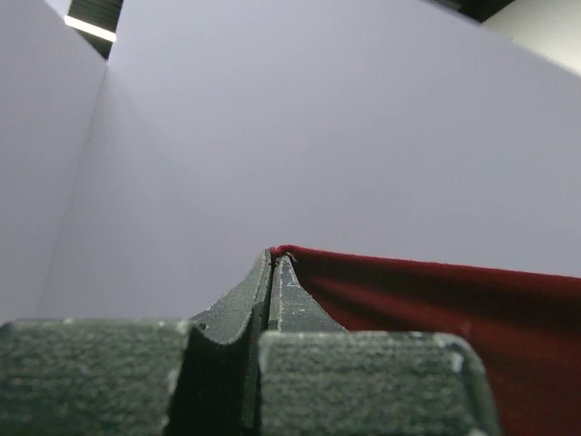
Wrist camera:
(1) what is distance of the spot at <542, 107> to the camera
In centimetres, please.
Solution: About 66.0 cm from the camera.
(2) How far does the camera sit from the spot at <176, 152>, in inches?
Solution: About 26.0 in.
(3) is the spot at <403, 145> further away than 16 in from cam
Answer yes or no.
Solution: yes
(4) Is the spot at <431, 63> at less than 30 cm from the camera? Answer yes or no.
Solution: no
